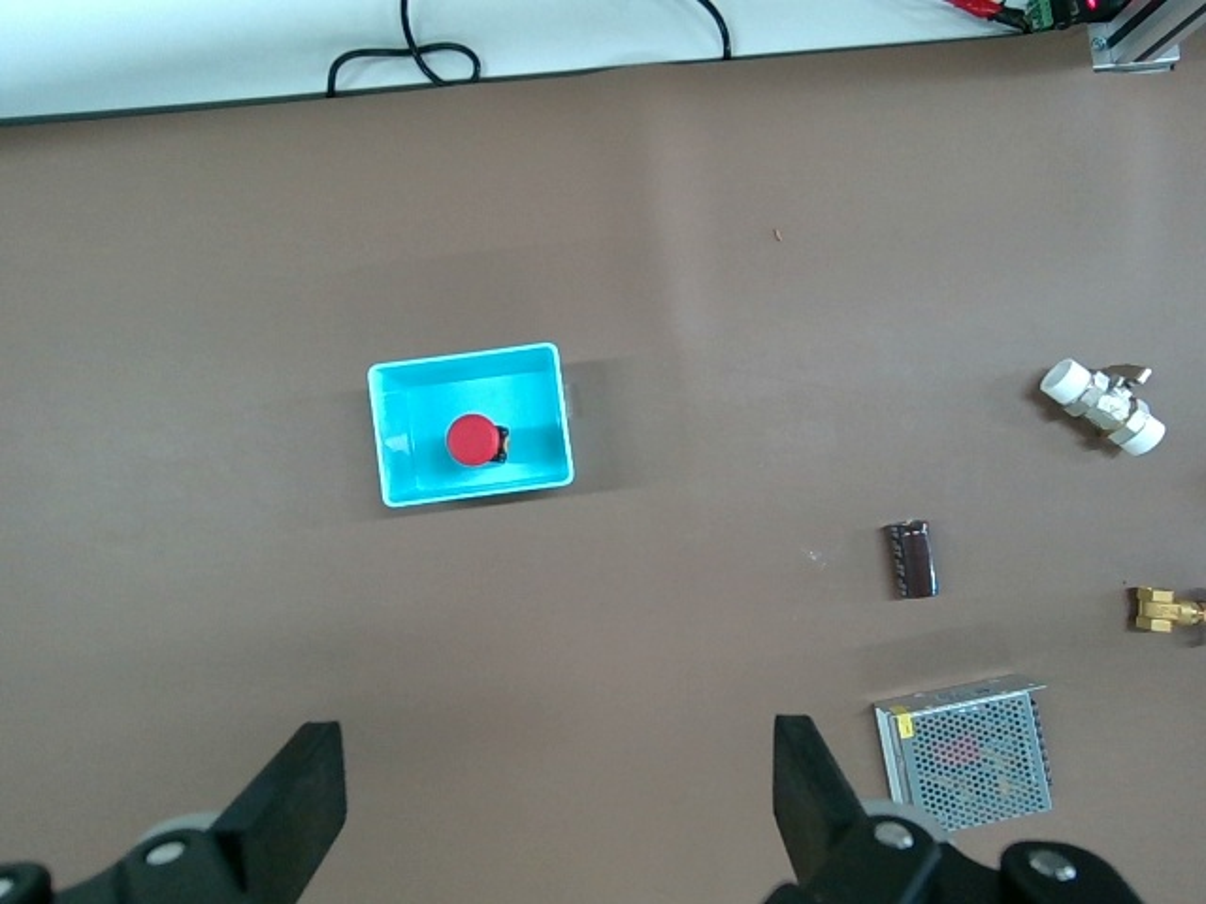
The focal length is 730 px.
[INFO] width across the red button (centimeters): 3.8
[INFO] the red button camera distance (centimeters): 53.6
